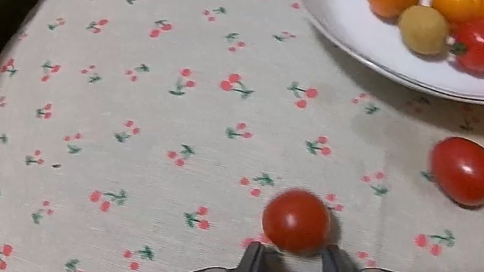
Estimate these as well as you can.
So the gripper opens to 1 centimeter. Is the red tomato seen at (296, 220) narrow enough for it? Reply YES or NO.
NO
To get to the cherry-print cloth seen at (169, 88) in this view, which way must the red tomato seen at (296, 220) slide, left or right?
left
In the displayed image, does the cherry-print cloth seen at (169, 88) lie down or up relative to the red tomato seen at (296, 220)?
up
